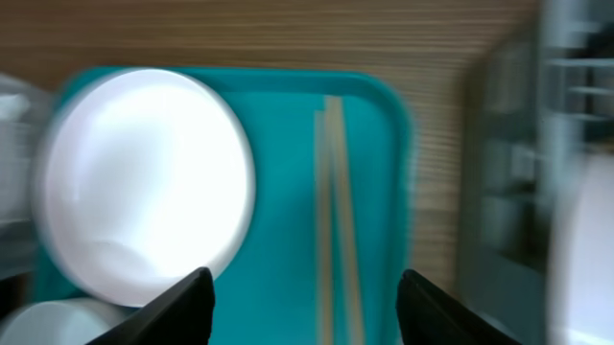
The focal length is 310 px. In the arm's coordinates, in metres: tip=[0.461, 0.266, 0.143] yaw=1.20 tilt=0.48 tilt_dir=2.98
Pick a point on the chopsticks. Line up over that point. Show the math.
Chopsticks: pixel (343, 211)
Going straight down, the gripper lands at: (325, 224)
Gap right in the picture ~ 0.014 m
Gap up in the picture ~ 0.010 m
Picture right, in the arm's axes = (cos(yaw), sin(yaw)) = (cos(1.20), sin(1.20)) = (0.362, 0.932)
Picture up, in the arm's axes = (-sin(yaw), cos(yaw)) = (-0.932, 0.362)
Move = gap right * picture right + gap up * picture up = 0.014 * (0.362, 0.932) + 0.010 * (-0.932, 0.362) = (-0.004, 0.017) m
Target = tip + move = (0.461, 0.266) + (-0.004, 0.017) = (0.457, 0.283) m
Distance to move = sqrt((-0.004)**2 + 0.017**2) = 0.017 m
Lined up before moving (within 0.02 m)? 0.017 < 0.02, so yes
